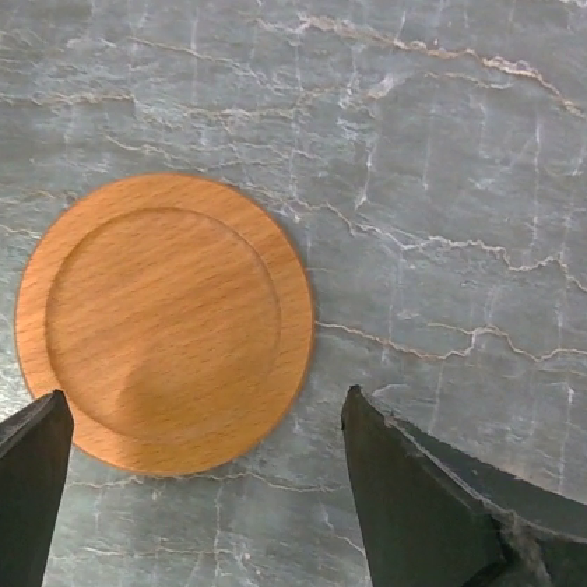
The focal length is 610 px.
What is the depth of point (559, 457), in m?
0.180
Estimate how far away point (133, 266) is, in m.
0.181
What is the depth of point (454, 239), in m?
0.184
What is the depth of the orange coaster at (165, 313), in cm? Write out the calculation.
Real size ~ 8.9 cm
Edge pixels: (68, 210), (264, 435)
Size in the image = sqrt((264 - 68)**2 + (435 - 210)**2) = 298 px
Distance from the camera = focal length * real size / size in the image = 610 * 8.9 / 298 = 18.2 cm
